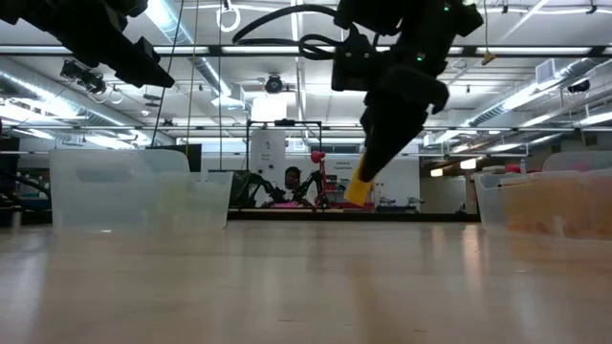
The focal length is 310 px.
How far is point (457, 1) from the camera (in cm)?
32.0
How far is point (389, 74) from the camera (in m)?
0.256
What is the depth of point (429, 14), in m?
0.319
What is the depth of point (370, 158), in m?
0.326
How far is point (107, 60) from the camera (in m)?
0.318
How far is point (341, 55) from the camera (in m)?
0.311
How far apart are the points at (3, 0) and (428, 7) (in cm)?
46.7
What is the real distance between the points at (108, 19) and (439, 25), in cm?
33.2
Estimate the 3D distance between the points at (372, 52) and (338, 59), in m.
0.035
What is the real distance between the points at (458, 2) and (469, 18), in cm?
2.3
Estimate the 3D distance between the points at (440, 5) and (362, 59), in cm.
10.1
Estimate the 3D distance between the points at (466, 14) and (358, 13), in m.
0.113
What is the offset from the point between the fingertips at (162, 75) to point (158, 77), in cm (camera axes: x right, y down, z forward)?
-1.4, -0.4, 2.0
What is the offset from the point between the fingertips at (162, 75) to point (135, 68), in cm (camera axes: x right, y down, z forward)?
-1.8, -0.1, -2.1
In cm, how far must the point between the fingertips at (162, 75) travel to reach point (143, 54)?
3.0
